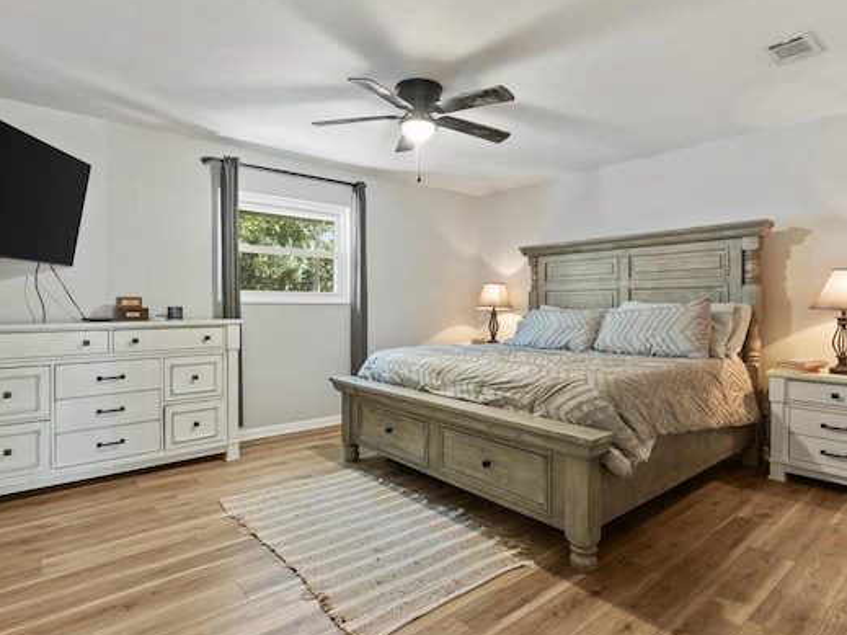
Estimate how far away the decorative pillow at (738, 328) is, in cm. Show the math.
Opposite edges: (746, 303), (732, 358)
True size ≈ 38.4 cm
Size in the image = √((746 − 732)² + (358 − 303)²) = 57 px
Focal length ≈ 500 px
Distance = focal length × true size / size in the image = 500 × 38.4 / 57 = 336.8 cm
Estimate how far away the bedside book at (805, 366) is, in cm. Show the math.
Opposite edges: (776, 365), (826, 366)
True size ≈ 31.5 cm
Size in the image = √((826 − 776)² + (366 − 365)²) = 50 px
Distance = focal length × true size / size in the image = 500 × 31.5 / 50 = 315.0 cm
